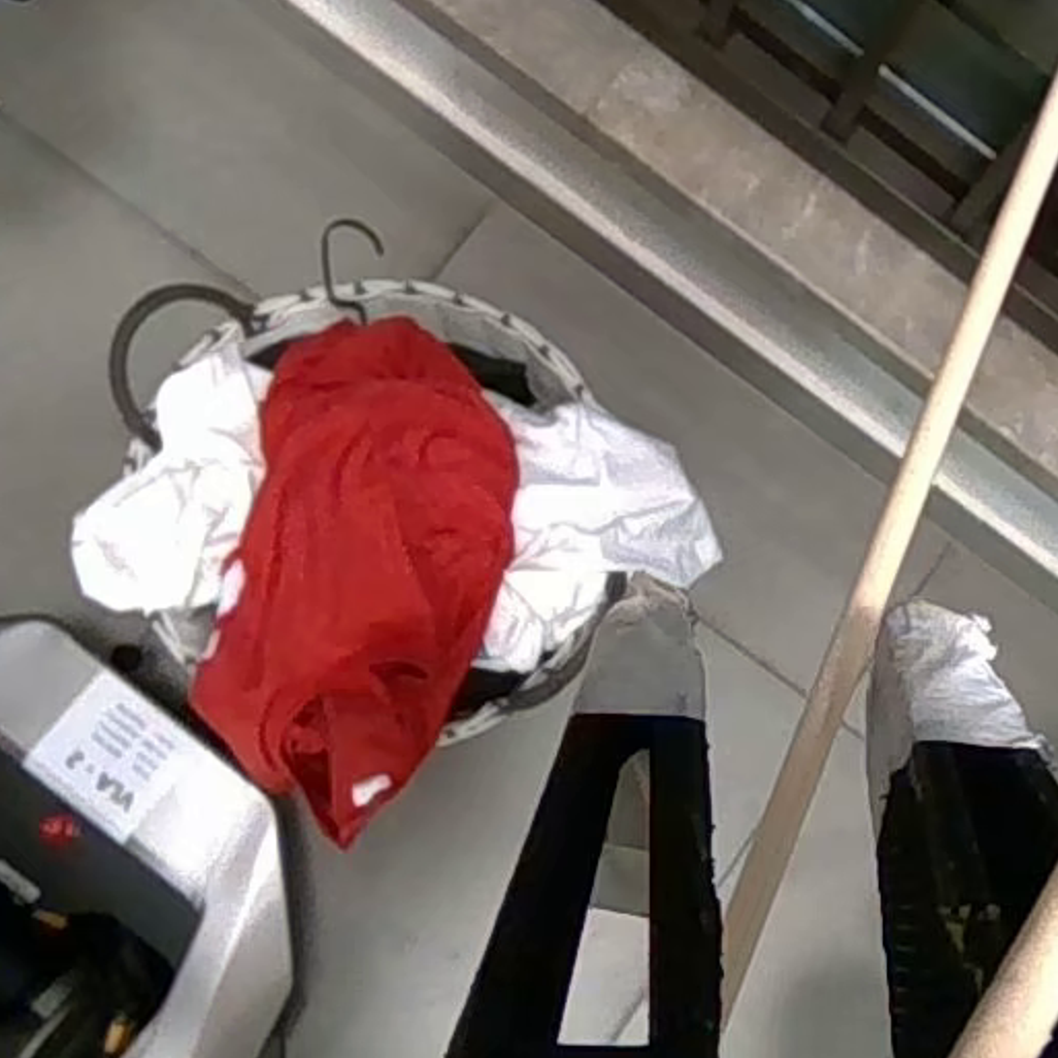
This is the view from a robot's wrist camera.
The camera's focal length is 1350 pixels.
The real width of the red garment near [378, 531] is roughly 19.5 centimeters.
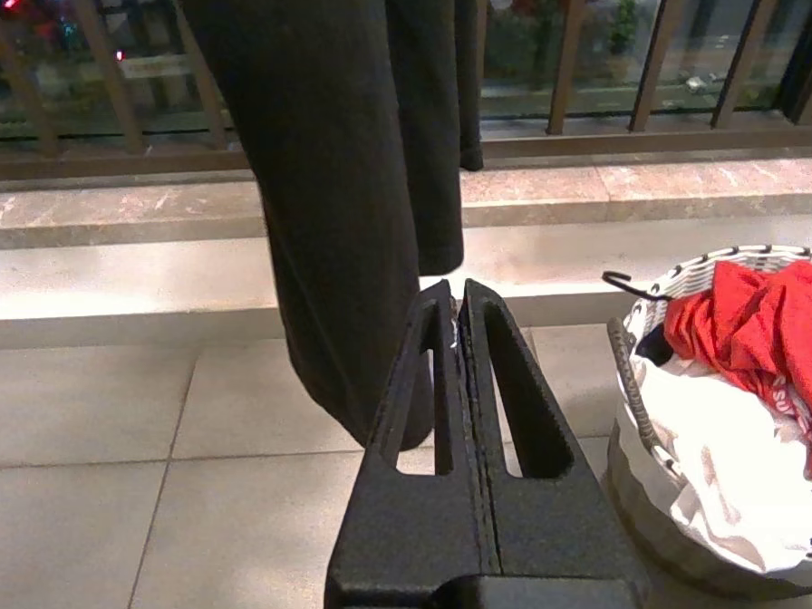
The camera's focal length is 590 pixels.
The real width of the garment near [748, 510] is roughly 11.8 centimeters.
